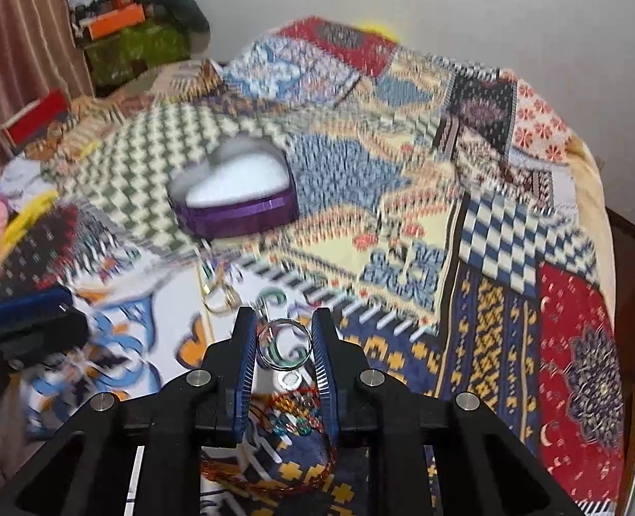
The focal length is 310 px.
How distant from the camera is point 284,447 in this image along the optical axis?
0.12 meters

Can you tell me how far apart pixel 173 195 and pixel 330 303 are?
14.6 cm

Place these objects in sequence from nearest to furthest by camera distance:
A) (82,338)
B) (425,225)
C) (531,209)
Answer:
(82,338), (425,225), (531,209)

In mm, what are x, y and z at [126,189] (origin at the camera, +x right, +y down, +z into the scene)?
(-181, -65, 257)

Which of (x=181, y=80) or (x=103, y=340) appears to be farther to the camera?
(x=181, y=80)

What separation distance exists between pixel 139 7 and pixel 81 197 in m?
1.41

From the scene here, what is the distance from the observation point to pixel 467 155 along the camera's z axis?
1.197 feet

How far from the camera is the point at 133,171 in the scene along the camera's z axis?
0.27m

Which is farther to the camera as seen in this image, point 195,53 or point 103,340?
point 195,53

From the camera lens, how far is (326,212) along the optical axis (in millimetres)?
223

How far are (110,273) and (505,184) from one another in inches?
16.42

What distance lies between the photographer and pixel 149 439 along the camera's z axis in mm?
53

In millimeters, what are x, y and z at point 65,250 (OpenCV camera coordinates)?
(-207, -3, 200)

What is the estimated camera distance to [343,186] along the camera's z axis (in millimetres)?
274

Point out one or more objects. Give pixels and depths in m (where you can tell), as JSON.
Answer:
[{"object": "bracelets", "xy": [289, 444]}, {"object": "tin", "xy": [236, 197], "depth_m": 0.225}, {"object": "thin silver ring", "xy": [284, 345]}, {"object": "gold ring", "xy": [221, 297]}]

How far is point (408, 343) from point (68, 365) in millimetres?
183

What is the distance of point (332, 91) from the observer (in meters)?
0.49

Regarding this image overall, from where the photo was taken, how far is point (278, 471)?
0.357ft
